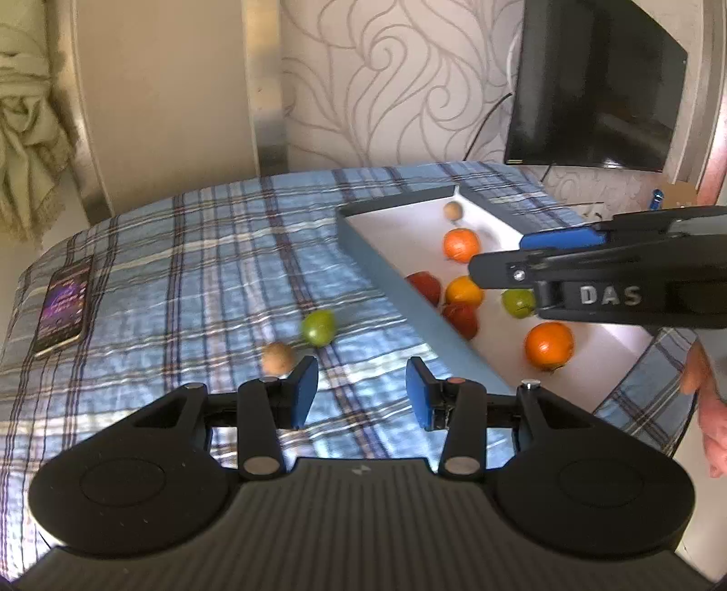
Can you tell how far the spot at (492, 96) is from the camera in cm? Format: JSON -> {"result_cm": 62.4}
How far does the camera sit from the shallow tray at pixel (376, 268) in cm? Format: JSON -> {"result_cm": 29.5}
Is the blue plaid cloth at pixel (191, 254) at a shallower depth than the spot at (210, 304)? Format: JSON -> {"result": false}
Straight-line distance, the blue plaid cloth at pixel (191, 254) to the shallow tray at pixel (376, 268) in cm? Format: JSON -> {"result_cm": 21.6}
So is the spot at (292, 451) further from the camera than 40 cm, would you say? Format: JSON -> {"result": false}
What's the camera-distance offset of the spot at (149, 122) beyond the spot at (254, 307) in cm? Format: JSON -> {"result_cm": 12.3}
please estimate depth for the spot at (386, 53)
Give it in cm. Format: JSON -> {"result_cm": 51.2}
